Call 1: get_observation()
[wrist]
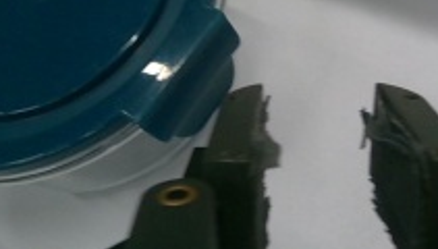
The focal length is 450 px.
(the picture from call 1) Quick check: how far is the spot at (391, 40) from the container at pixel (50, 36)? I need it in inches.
6.2 inches.
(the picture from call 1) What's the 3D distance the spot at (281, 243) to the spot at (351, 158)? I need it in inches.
1.9 inches.
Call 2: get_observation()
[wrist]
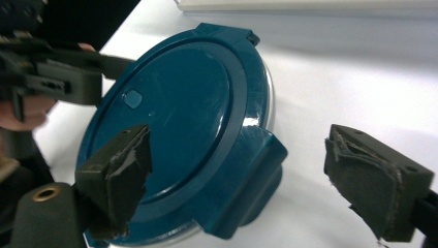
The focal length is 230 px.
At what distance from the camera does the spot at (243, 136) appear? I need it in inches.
4.1 inches.
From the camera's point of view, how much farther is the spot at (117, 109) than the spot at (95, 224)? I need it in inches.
4.0 inches.
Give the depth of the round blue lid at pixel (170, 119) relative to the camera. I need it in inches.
5.2 inches.
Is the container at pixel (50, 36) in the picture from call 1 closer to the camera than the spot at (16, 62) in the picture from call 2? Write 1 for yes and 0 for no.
0
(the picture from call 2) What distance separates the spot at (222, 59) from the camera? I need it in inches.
5.4 inches.
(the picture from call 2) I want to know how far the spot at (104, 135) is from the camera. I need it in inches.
6.4 inches.
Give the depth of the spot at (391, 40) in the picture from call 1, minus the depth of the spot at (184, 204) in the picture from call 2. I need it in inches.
4.5 inches.
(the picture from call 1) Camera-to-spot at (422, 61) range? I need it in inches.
8.2 inches.
